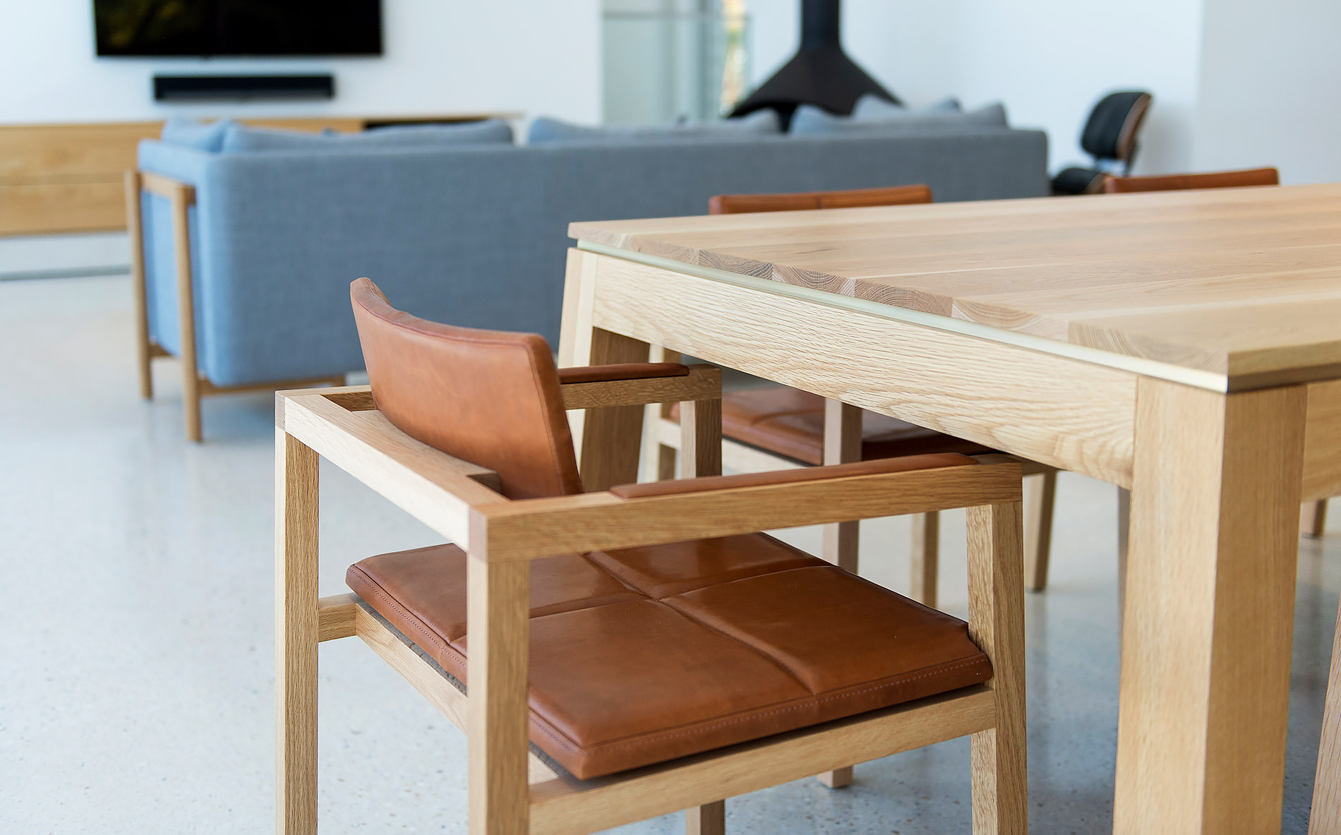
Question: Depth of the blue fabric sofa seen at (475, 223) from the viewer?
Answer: 4.5 metres

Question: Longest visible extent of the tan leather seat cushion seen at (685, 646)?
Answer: 0.6 metres

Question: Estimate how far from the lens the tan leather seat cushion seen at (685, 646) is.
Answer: 1.7 metres

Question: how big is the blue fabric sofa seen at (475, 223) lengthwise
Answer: 2.1 metres

